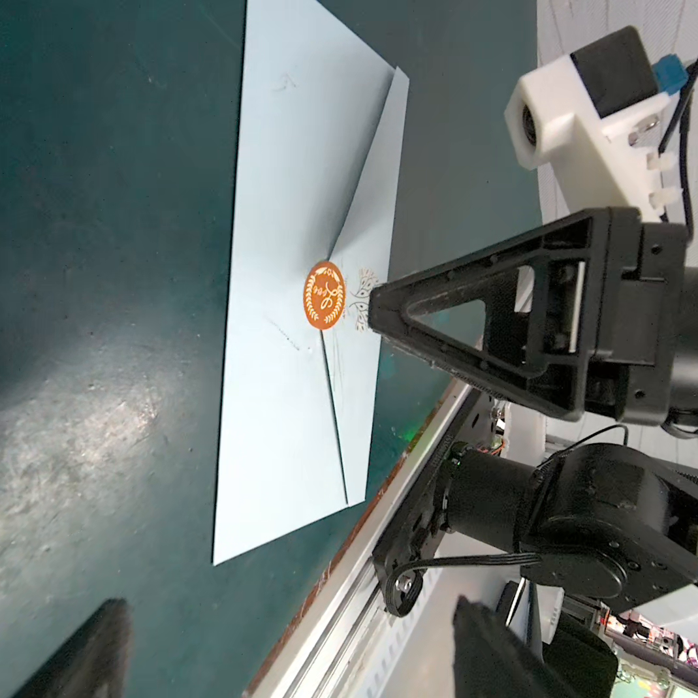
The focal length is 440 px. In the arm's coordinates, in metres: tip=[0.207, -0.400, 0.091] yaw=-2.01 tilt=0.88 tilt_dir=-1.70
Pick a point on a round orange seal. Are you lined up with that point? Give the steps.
Round orange seal: at (326, 289)
Going straight down, the gripper lands at: (113, 500)
Gap right in the picture ≈ 0.113 m
Gap up in the picture ≈ 0.061 m
Picture right, in the arm's axes = (cos(yaw), sin(yaw)) = (cos(-2.01), sin(-2.01)) = (-0.425, -0.905)
Picture up, in the arm's axes = (-sin(yaw), cos(yaw)) = (0.905, -0.425)
Move = gap right × picture right + gap up × picture up = 0.113 × (-0.425, -0.905) + 0.061 × (0.905, -0.425) = (0.007, -0.128) m
Goal = tip + move = (0.207, -0.400) + (0.007, -0.128) = (0.214, -0.528) m
Distance to move = √(0.007² + (-0.128)²) = 0.128 m
Lined up (within 0.02 m)? 0.128 ≥ 0.02, so no
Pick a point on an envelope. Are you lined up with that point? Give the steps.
Envelope: at (322, 93)
Going straight down, the gripper lands at: (113, 500)
Gap right in the picture ≈ 0.107 m
Gap up in the picture ≈ 0.140 m
Picture right, in the arm's axes = (cos(yaw), sin(yaw)) = (cos(-2.01), sin(-2.01)) = (-0.425, -0.905)
Picture up, in the arm's axes = (-sin(yaw), cos(yaw)) = (0.905, -0.425)
Move = gap right × picture right + gap up × picture up = 0.107 × (-0.425, -0.905) + 0.140 × (0.905, -0.425) = (0.081, -0.156) m
Goal = tip + move = (0.207, -0.400) + (0.081, -0.156) = (0.288, -0.556) m
Distance to move = √(0.081² + (-0.156)²) = 0.176 m
Lined up (within 0.02 m)? 0.176 ≥ 0.02, so no
